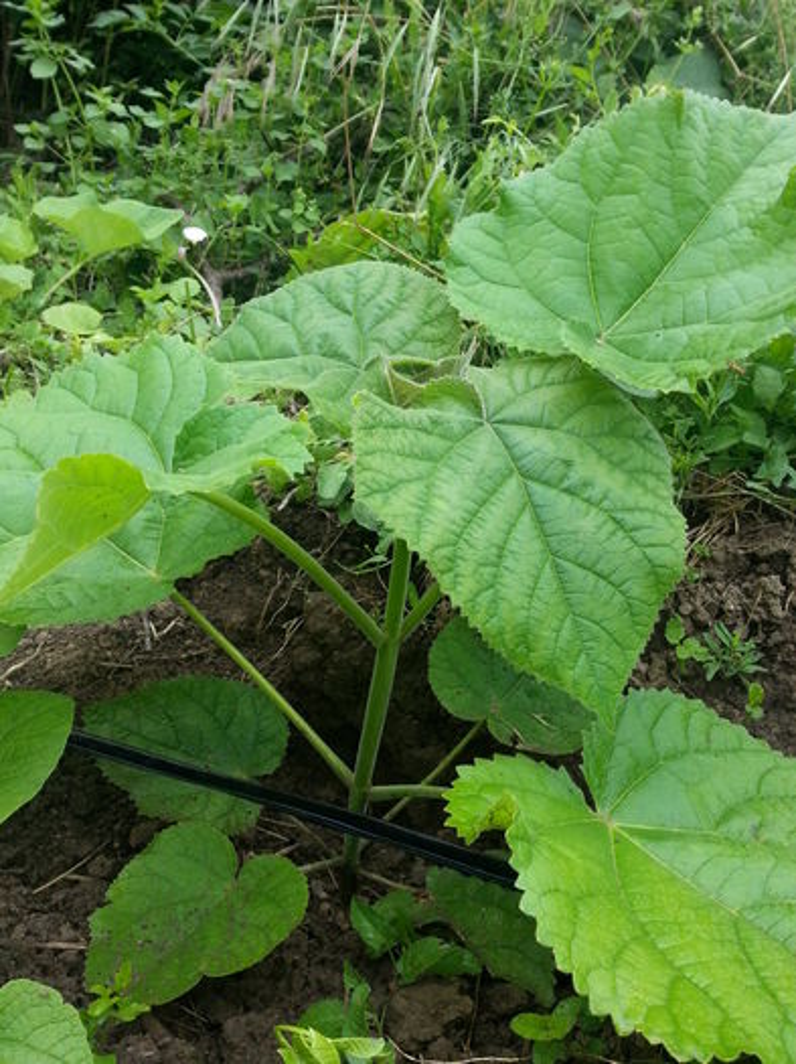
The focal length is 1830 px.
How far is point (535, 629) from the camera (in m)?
1.193
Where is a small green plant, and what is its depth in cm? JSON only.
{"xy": [720, 657], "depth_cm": 155.5}
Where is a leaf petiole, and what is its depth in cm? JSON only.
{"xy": [268, 690], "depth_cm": 144.0}
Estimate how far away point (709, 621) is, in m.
1.581
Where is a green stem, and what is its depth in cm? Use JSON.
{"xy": [377, 690], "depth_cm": 138.7}
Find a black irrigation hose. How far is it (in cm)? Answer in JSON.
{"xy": [304, 809], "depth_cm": 141.0}
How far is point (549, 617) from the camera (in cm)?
119.6
